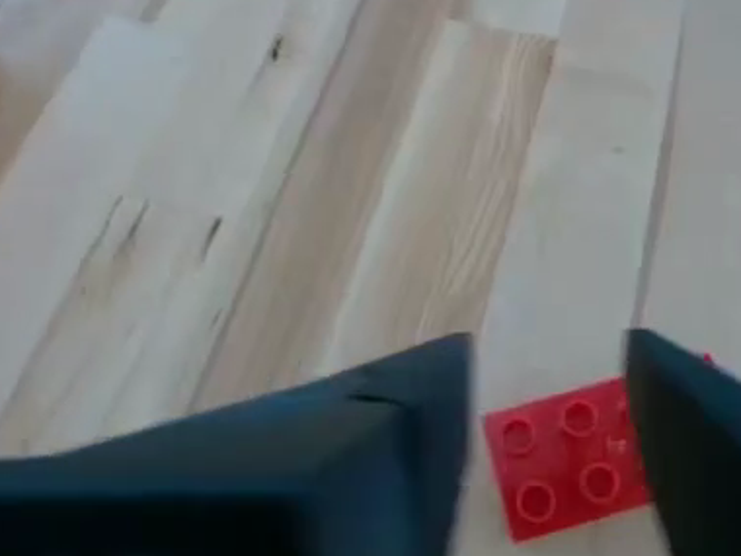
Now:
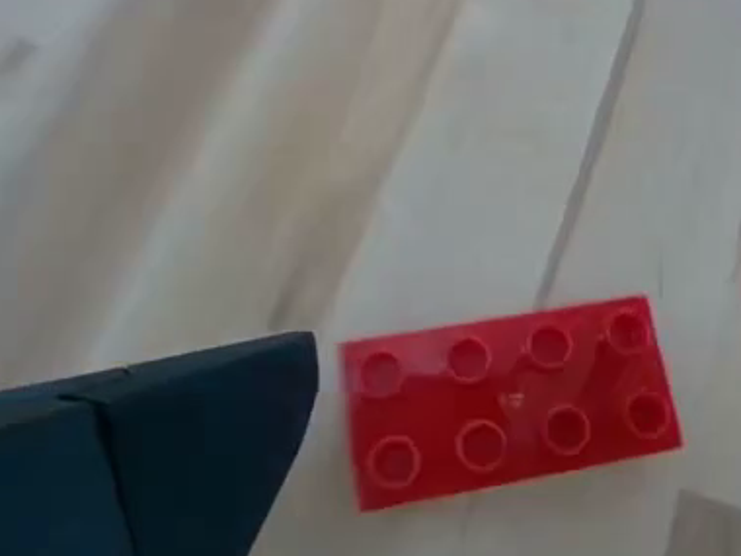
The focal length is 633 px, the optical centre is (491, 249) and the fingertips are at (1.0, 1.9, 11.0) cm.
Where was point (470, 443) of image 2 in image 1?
[591, 482]
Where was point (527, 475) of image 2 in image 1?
[637, 502]
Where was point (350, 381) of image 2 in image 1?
[494, 445]
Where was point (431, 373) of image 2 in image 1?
[554, 432]
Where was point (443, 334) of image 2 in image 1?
[558, 401]
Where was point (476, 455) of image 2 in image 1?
[596, 490]
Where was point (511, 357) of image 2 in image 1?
[612, 413]
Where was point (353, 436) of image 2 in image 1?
[502, 485]
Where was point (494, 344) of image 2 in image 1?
[598, 404]
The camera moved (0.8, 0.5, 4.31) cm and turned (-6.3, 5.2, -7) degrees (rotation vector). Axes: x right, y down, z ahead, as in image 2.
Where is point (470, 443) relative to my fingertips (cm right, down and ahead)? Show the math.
Match in image 1: (591, 482)
Lens distortion: small
Without the rotation = (591, 482) rotated by (6.3, -5.2, 7) degrees = (507, 411)
Disparity in x = 507 - 470 = 37 px
Pixels from centre = 507 - 491 = 16 px
Depth = (focal length * move right - pixels from centre * move ahead) / disparity = (633 * 0.8 - 16 * 4.31) / 37 = (506.4 - 68.96) / 37 = 437.44 / 37 = 11.8 cm
Right of the camera = (x - centre x) * depth / focal length = (470 - 491) * 11.8 / 633 = -0.4 cm
Down from the camera = (y - centre y) * depth / focal length = (443 - 249) * 11.8 / 633 = 3.6 cm
Offset = (right, down, depth) - fingertips = (-0.4, 3.6, 11.8) - (1.0, 1.9, 11.0) = (-1.4, 1.7, 0.8) cm
Would closing now pinch that exact spot? no
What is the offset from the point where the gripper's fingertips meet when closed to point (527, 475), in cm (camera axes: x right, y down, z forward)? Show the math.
Match in image 1: (637, 502)
Lens distortion: small
Without the rotation = (637, 502) rotated by (6.3, -5.2, 7) degrees = (547, 433)
Disparity in y = 433 - 475 = -42 px
Pixels from centre = 433 - 249 = 184 px
Depth = (focal length * move down - pixels from centre * move ahead) / disparity = (633 * 0.5 - 184 * 4.31) / (-42) = (316.5 - 793.04) / (-42) = -476.54 / (-42) = 11.3 cm
Right of the camera = (x - centre x) * depth / focal length = (527 - 491) * 11.3 / 633 = 0.6 cm
Down from the camera = (y - centre y) * depth / focal length = (475 - 249) * 11.3 / 633 = 4.0 cm
Offset = (right, down, depth) - fingertips = (0.6, 4.0, 11.3) - (1.0, 1.9, 11.0) = (-0.4, 2.1, 0.3) cm
Would closing now pinch that exact spot? no
